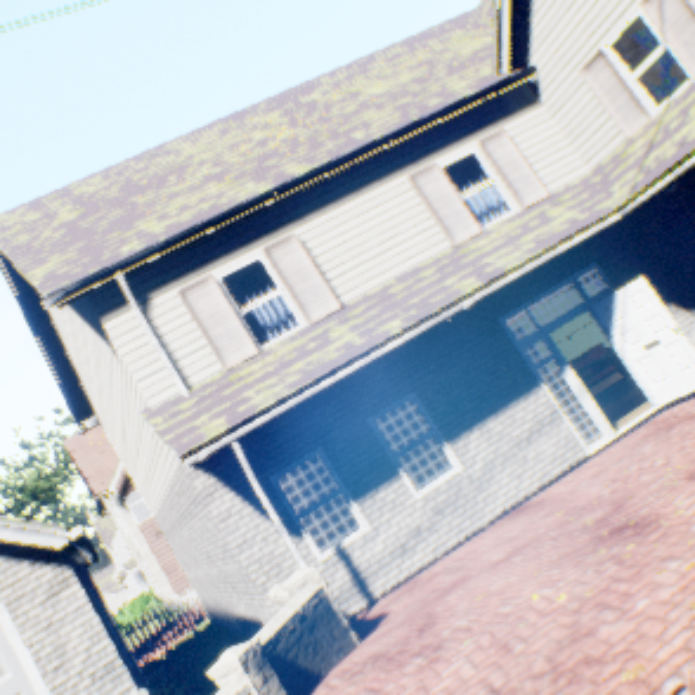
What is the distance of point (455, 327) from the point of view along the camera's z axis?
14.2 m

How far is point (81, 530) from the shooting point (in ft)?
34.4

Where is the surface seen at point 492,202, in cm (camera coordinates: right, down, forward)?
(280, -288, 1582)

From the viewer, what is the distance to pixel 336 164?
46.0ft

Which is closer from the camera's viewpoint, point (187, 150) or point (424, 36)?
point (187, 150)

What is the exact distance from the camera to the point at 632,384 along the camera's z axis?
20093 millimetres

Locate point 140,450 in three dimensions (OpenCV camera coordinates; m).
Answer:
(-4.64, 2.29, 16.25)

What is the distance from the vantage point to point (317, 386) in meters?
11.5

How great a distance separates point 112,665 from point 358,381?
20.0 ft

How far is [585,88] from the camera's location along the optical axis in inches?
603

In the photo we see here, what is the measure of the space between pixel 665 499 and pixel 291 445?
6055 mm

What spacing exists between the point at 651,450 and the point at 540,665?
22.6 feet

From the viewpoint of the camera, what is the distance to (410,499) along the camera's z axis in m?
12.9

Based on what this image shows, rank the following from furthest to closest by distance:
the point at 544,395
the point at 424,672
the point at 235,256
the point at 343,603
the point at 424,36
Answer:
1. the point at 424,36
2. the point at 544,395
3. the point at 235,256
4. the point at 343,603
5. the point at 424,672

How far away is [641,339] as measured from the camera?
14657 millimetres

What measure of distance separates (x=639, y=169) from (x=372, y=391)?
19.8 ft

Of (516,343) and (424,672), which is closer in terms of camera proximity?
(424,672)

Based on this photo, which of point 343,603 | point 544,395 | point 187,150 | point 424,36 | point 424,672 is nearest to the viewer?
point 424,672

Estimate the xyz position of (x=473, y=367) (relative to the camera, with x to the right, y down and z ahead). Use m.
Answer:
(2.19, 0.39, 14.06)

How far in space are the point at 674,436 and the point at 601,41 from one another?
24.0 ft

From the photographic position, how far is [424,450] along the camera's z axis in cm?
1365

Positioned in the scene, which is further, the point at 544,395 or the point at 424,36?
the point at 424,36

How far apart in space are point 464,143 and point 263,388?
6913 millimetres
